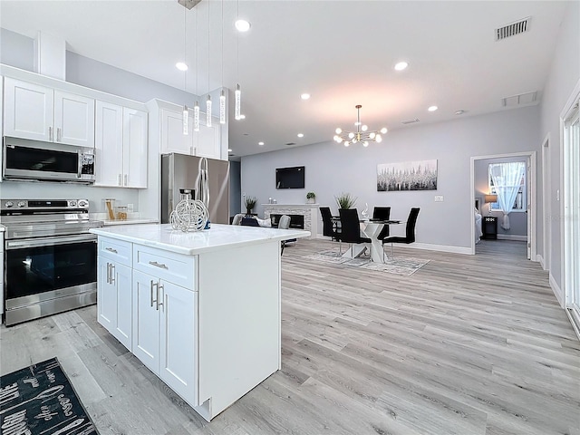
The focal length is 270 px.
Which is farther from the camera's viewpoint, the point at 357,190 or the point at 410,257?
the point at 357,190

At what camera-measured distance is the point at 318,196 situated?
28.2 feet

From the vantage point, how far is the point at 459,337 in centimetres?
226

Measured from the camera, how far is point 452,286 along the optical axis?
3637 mm

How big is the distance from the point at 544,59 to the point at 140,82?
18.1 ft

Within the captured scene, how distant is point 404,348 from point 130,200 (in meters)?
3.91

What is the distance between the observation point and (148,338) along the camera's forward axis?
1676mm

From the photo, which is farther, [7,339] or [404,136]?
[404,136]

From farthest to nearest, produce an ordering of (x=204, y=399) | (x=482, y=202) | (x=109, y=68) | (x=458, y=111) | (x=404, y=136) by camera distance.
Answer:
1. (x=482, y=202)
2. (x=404, y=136)
3. (x=458, y=111)
4. (x=109, y=68)
5. (x=204, y=399)

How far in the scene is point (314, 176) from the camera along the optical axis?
8664mm

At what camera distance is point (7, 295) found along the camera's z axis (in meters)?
2.46

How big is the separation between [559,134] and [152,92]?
5344mm

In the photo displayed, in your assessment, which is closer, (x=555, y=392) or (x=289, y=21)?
(x=555, y=392)

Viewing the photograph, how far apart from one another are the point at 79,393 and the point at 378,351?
194cm

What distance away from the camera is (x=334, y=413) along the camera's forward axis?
143 centimetres

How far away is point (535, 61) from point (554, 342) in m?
3.55

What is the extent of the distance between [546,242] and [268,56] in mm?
5125

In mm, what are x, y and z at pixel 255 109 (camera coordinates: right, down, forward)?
(-697, -2164, 5480)

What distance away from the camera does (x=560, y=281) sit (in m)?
3.07

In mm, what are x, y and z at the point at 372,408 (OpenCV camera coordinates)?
(439, 1021, 1469)

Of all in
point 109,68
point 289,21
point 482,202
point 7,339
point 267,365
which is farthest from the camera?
point 482,202

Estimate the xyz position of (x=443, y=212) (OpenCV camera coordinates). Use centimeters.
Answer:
(356, -12, 636)

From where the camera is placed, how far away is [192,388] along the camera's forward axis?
4.46 ft
